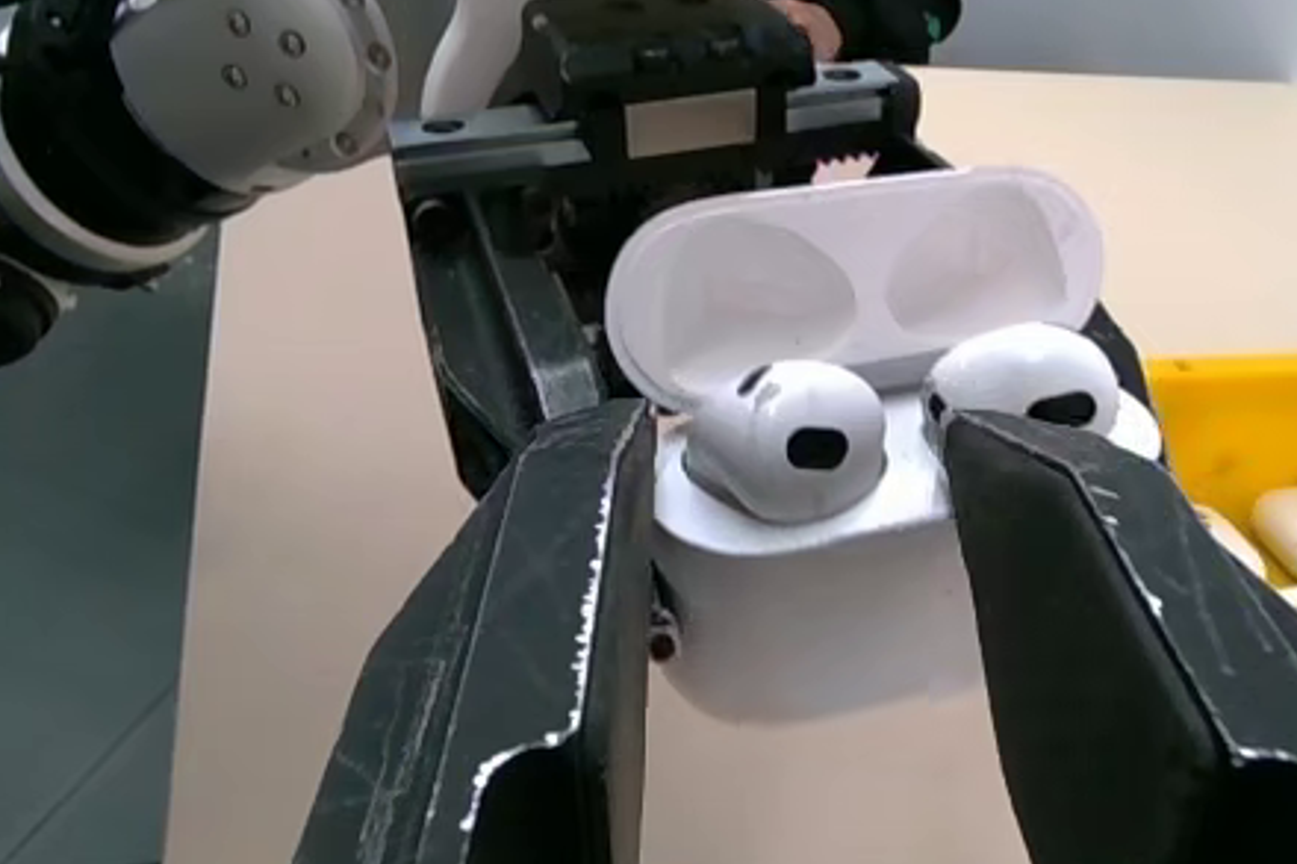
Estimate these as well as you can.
Question: Depth estimate for the white case, please. Measure in mm.
Answer: 128

Question: I'm wondering whether the earbud at (788, 443) is less wide than 30 millimeters. Yes or no?
Answer: Yes.

Question: the depth at the earbud at (788, 443) in mm?
Answer: 107

Question: How far is it from the earbud at (788, 443) over to the white case at (927, 260) in mm?
Answer: 32

